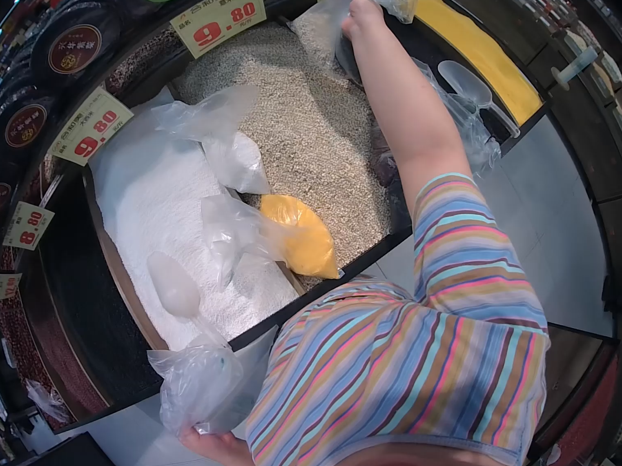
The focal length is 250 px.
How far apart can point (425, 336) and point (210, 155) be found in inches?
16.04

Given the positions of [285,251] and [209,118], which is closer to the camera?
[209,118]

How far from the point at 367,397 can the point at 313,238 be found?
33.6 centimetres

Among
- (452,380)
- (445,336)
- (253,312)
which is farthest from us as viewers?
(253,312)

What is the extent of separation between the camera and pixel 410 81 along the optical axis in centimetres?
25.5

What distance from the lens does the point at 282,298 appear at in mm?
531

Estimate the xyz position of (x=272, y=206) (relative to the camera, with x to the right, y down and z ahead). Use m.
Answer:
(-0.079, -0.055, 0.511)

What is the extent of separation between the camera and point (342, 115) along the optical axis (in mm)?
537

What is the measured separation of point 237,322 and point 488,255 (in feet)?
1.671

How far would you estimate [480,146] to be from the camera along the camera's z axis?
318 millimetres

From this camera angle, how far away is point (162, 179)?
0.512 m

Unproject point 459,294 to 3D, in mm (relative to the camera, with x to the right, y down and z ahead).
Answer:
(118, 48, 169)

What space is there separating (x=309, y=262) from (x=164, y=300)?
0.333 m

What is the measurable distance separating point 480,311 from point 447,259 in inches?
2.23

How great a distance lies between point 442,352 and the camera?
0.152 meters

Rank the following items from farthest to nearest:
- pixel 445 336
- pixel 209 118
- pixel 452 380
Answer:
pixel 209 118, pixel 445 336, pixel 452 380

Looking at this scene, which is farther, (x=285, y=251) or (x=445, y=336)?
(x=285, y=251)

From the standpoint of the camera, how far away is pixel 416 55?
525 millimetres

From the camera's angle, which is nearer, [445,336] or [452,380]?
[452,380]

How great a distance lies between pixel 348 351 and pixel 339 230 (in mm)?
311

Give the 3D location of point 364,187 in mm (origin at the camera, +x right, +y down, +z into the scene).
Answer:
(109, -92, 499)

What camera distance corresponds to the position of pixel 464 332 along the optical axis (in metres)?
0.146

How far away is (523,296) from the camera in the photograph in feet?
0.440
